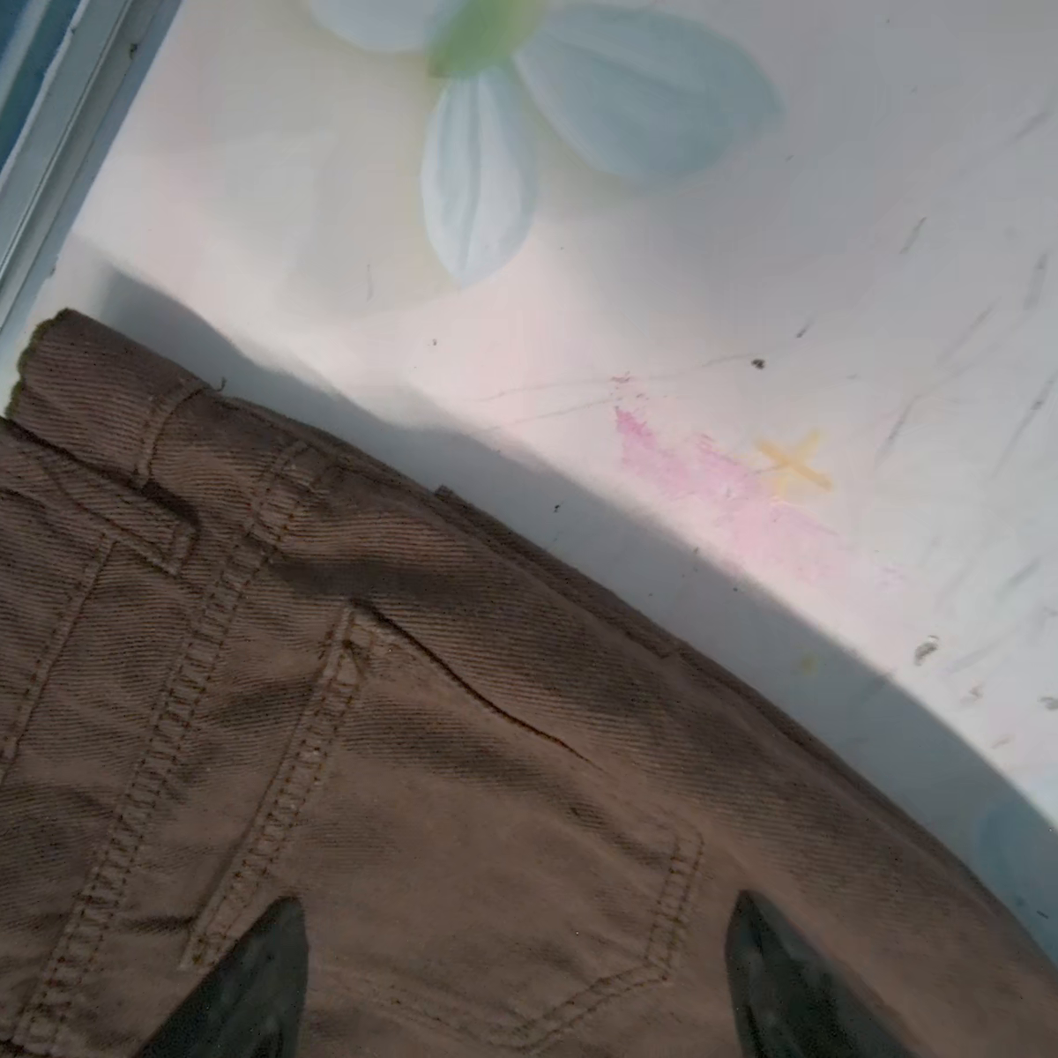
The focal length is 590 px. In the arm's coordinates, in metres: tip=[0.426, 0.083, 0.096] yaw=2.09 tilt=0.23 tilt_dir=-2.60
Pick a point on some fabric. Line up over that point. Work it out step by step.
Fabric: at (233, 681)
Spot straight below the gripper: (510, 720)
Offset right in the picture ≈ -0.076 m
Offset up in the picture ≈ 0.006 m
Picture right, in the arm's axes = (cos(yaw), sin(yaw)) = (cos(2.09), sin(2.09)) = (-0.496, 0.868)
Picture up, in the arm's axes = (-sin(yaw), cos(yaw)) = (-0.868, -0.496)
Move = offset right * picture right + offset up * picture up = -0.076 * (-0.496, 0.868) + 0.006 * (-0.868, -0.496) = (0.032, -0.069) m
Target = tip + move = (0.426, 0.083) + (0.032, -0.069) = (0.458, 0.014) m
Distance to move = sqrt(0.032^2 + (-0.069)^2) = 0.076 m
Lined up before moving (within 0.02 m)? 0.076 >= 0.02, so no
